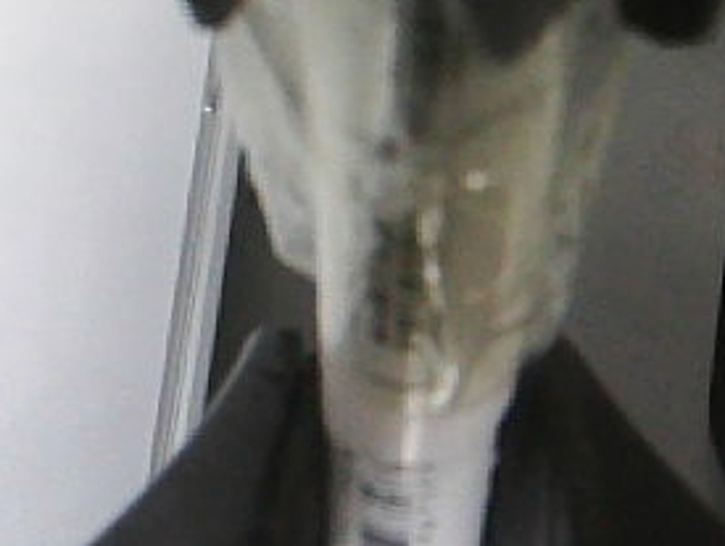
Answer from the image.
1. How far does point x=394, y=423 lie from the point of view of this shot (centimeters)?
Roughly 9.6 cm from the viewpoint.
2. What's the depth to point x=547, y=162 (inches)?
Roughly 3.0 in.
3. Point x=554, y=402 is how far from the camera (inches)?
Around 4.0 in.
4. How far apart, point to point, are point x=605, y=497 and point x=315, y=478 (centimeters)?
Best guess: 2.7 cm.
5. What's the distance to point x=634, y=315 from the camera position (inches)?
Close to 42.4 in.
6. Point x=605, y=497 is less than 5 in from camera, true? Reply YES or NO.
YES.
